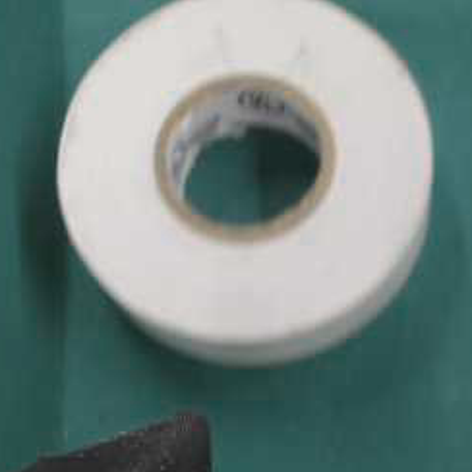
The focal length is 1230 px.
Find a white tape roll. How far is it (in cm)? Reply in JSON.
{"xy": [221, 62], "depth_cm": 25.3}
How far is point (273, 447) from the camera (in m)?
0.25
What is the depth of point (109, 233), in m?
0.24
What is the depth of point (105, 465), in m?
0.14
